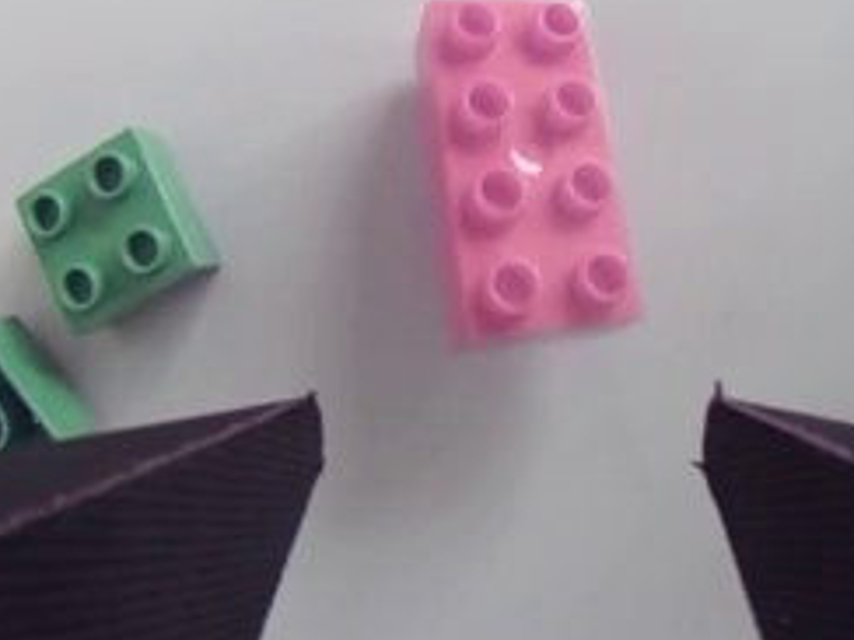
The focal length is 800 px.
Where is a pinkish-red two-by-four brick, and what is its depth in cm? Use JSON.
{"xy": [526, 166], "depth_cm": 14.6}
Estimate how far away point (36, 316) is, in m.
0.16
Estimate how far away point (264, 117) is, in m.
0.16
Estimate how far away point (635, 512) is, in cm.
16.7
